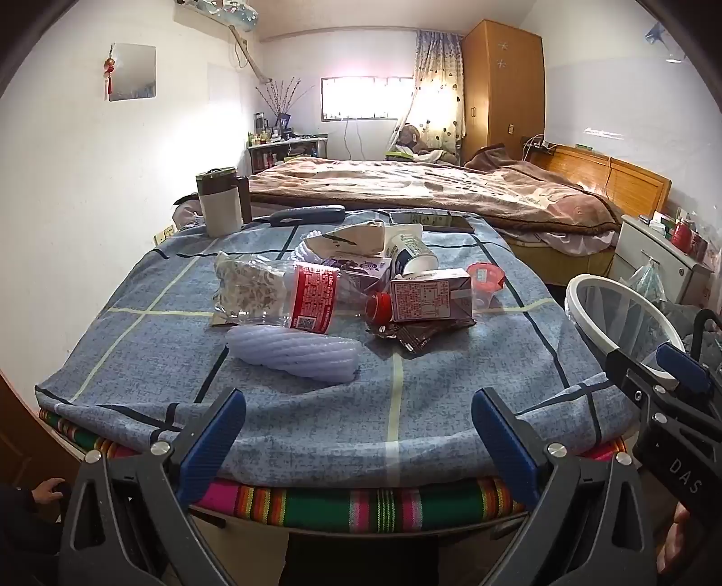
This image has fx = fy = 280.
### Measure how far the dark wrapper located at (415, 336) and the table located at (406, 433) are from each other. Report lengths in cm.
8.5 cm

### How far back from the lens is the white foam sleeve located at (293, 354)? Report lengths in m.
It's roughly 0.199 m from the lens.

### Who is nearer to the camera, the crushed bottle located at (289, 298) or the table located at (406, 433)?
the table

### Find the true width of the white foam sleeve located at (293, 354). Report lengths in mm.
34 mm wide.

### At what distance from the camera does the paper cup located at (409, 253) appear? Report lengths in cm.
The camera is 29.3 cm from the paper cup located at (409, 253).

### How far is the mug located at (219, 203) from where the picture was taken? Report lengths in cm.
Somewhere near 44.4 cm.

